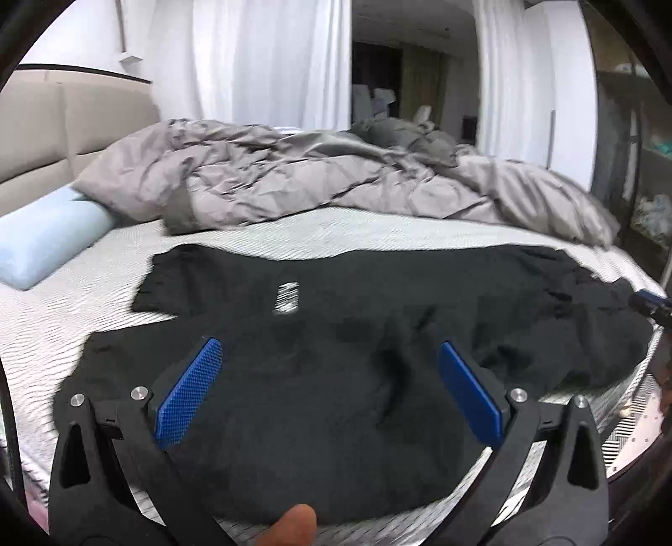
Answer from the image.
Give me the range from the camera to the spot at 476,295. I need it in meters. -> 0.360 m.
What is the depth value of the spot at 316,369 in meters? -> 0.242 m.
Quick one: depth of the spot at 174,410 in meters? -> 0.065 m.
If I drew a straight line from the spot at 436,99 to the spot at 316,369, how long would it be in meters? -> 4.019 m.
How far apart are the spot at 476,295 and the spot at 496,303 in real space, point to point in meters? -> 0.036 m.
How far is the spot at 129,364 from where the picture was taken in meters? -> 0.218 m.
Say whether the spot at 110,335 is located less than 0.1 m from the camera that shot this. -> No.
So how much further back is the spot at 436,99 than the spot at 496,303, then in meters? -> 2.570 m.
